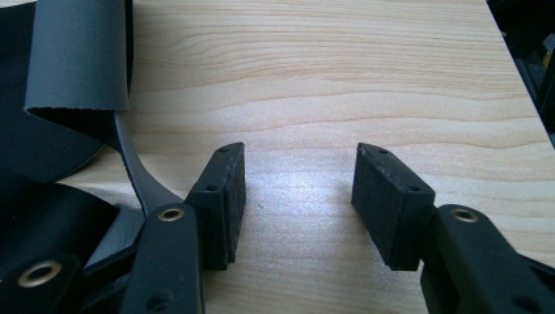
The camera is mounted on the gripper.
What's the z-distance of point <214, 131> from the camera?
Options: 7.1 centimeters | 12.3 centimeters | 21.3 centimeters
12.3 centimeters
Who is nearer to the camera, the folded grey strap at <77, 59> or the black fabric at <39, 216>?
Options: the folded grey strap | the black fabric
the folded grey strap
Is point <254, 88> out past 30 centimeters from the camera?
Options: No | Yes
No
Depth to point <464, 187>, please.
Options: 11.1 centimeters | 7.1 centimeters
11.1 centimeters
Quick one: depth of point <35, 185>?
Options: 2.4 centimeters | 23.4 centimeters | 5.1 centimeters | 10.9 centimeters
10.9 centimeters
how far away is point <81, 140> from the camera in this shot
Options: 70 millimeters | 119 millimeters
119 millimeters
